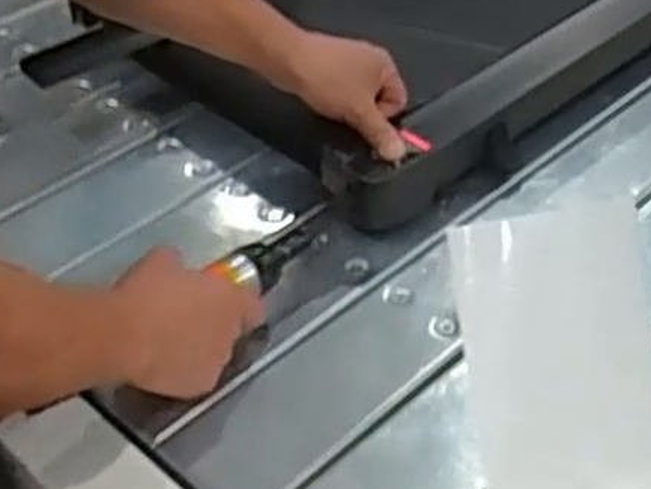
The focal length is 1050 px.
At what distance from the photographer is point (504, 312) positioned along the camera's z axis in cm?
30.4

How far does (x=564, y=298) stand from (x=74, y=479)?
20.36 inches

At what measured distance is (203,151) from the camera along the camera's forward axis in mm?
1039

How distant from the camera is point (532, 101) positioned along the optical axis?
980mm

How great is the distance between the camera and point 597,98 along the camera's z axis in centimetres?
105.2

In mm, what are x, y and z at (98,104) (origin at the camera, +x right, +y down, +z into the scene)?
(-230, -142, 1091)

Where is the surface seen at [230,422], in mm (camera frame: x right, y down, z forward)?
(-69, 130, 775)

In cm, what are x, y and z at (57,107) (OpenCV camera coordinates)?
(-28.0, -14.4, 113.1)

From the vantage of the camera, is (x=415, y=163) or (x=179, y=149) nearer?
(x=415, y=163)

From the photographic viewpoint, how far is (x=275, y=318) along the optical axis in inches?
33.10

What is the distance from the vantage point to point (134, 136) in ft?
3.482

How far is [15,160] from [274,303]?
0.421 m

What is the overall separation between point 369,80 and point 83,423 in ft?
1.164

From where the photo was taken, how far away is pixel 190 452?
756mm

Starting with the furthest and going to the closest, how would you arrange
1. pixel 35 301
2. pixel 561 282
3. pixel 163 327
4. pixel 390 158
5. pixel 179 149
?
pixel 179 149 > pixel 390 158 > pixel 163 327 > pixel 35 301 > pixel 561 282

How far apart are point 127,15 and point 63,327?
33.1cm

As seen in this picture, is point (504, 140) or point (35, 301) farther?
point (504, 140)

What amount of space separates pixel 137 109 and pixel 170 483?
0.486 m

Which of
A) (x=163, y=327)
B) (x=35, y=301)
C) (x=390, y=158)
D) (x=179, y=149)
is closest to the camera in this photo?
(x=35, y=301)

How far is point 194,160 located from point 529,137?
324 millimetres

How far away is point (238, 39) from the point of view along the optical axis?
844 millimetres

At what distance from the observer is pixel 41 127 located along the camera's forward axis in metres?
1.131
